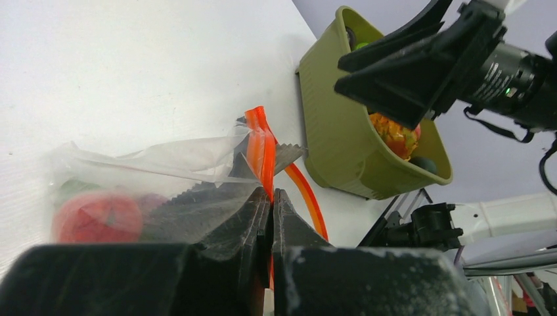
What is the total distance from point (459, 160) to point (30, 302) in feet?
2.948

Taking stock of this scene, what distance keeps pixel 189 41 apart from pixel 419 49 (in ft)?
1.342

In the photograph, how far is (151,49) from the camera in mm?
444

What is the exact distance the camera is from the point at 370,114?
1.797ft

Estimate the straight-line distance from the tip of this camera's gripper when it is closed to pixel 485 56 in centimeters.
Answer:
19.8

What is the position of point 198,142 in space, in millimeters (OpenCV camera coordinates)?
(-124, -28, 418)

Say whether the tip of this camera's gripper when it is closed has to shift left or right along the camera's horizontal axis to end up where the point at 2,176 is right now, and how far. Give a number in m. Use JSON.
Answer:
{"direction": "left", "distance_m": 0.263}

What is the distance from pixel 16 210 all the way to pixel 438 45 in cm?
39.7

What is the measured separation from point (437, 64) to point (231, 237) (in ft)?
0.721

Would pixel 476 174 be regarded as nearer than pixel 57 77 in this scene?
No

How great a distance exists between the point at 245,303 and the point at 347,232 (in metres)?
0.517

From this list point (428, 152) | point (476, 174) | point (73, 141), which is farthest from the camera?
point (476, 174)

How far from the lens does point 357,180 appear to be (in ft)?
1.667

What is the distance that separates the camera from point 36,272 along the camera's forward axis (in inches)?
1.26

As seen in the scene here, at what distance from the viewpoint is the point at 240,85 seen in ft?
1.762

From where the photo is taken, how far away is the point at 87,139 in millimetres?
331

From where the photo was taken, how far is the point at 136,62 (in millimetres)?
417

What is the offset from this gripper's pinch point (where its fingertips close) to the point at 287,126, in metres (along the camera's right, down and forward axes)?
(0.014, -0.087, 0.422)

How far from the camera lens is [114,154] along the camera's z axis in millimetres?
343

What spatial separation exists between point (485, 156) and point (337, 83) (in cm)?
67.6

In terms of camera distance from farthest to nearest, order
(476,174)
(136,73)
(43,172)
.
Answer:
(476,174) > (136,73) > (43,172)

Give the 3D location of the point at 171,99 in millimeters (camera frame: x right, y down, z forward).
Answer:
(-168, -94, 428)

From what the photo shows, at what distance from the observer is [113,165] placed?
33.4cm

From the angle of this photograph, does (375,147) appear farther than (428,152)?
No

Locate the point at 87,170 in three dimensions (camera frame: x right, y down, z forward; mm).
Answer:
(-219, 10, 316)

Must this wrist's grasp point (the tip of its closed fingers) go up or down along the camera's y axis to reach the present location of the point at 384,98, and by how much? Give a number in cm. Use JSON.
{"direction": "up", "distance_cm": 7.2}
